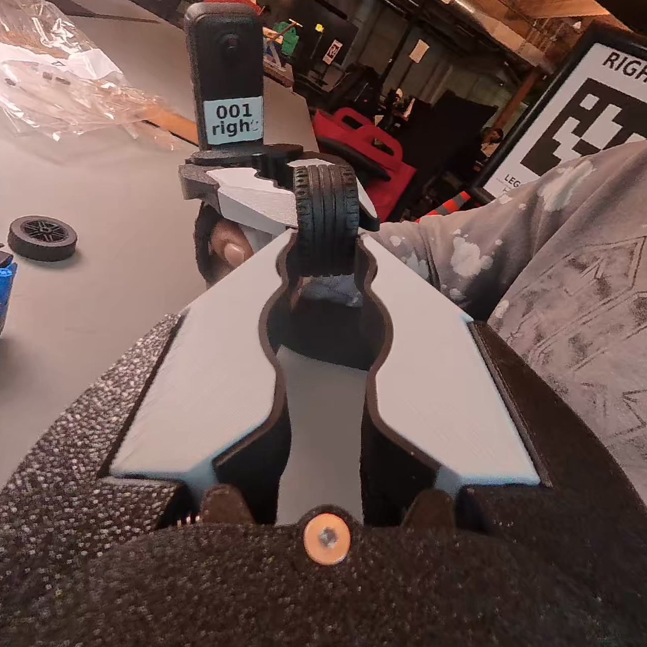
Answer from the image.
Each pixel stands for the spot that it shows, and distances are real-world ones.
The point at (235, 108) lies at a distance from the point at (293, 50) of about 520.3 centimetres.
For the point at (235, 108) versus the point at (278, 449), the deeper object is the point at (235, 108).
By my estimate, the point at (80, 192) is 38.9 centimetres from the camera.
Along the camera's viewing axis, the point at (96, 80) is 51.4 centimetres out.
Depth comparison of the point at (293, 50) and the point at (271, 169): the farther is the point at (293, 50).
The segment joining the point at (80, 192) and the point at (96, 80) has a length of 24.4 centimetres.
